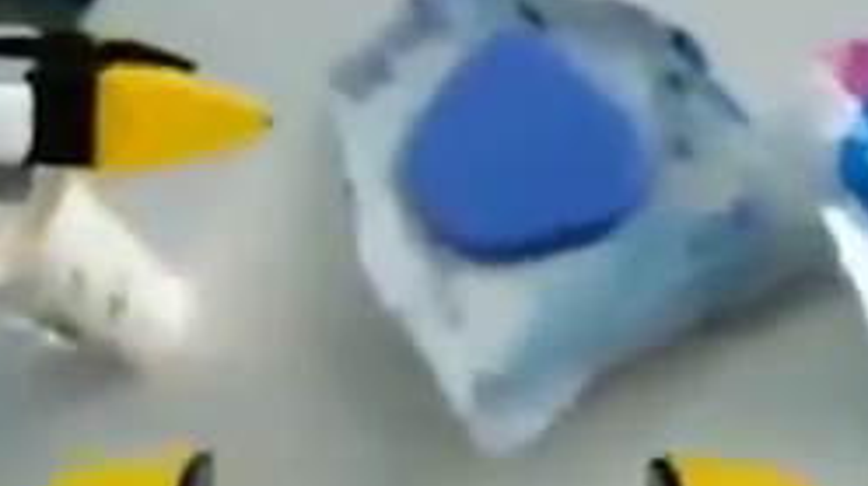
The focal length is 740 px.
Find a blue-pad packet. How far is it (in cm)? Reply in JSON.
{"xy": [512, 333], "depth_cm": 19.5}
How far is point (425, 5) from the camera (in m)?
0.317
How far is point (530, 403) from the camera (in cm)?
17.0
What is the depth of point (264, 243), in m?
0.317
